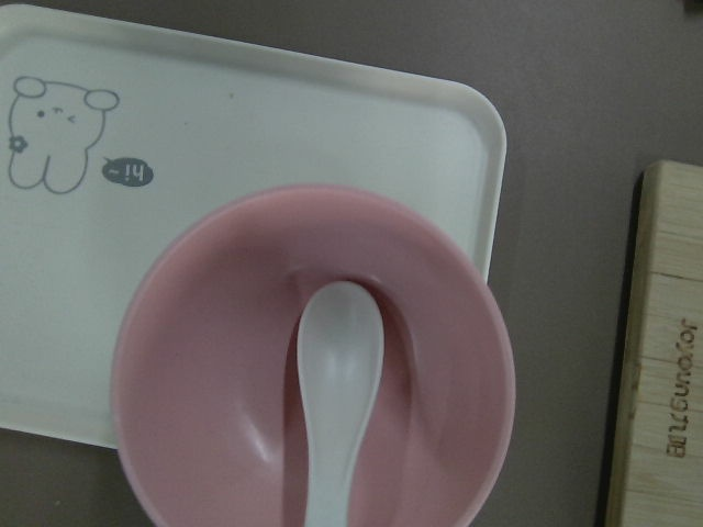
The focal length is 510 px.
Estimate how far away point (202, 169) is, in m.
0.282
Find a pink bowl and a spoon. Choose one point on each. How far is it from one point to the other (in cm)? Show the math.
Pink bowl: at (209, 408), depth ≈ 21.1 cm
Spoon: at (341, 334), depth ≈ 22.7 cm
Difference across the image ≈ 6.1 cm
Depth difference = 22.7 - 21.1 = 1.6 cm
Distance = √(difference across the image² + depth difference²) = √(6.1² + 1.6²) = 6.3 cm
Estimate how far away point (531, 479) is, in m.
0.267
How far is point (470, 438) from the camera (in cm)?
18.6
